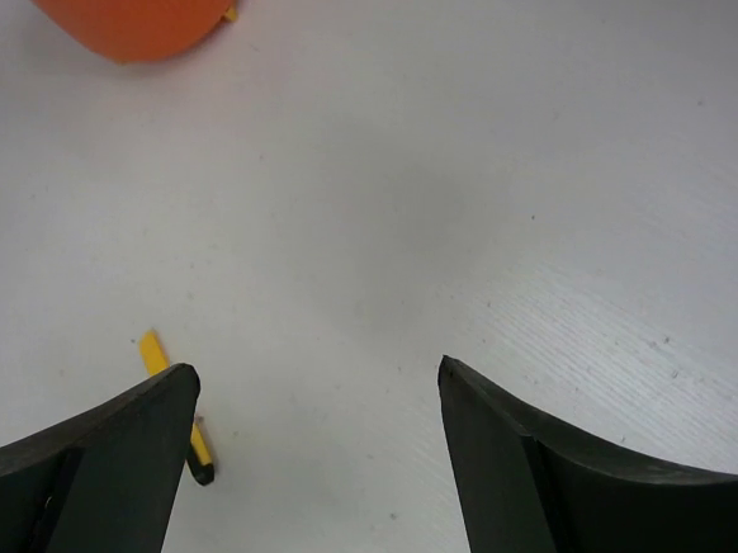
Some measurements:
- Determine if the end effector, advanced 20 in along its pointing direction, would still be short of the orange cup @ (x=124, y=31). Write 1 for yes and 0 for no.
- 0
- Relative to the gripper, how far over to the left or right is the orange cup @ (x=124, y=31), in inches? No need to be exact. Tell me briefly.
- Roughly 5 in left for the orange cup @ (x=124, y=31).
- sideways offset the marker @ (x=200, y=463) vs gripper
(in inches) No need to be exact. Answer in a sentence.
- My estimate is 3 in left.
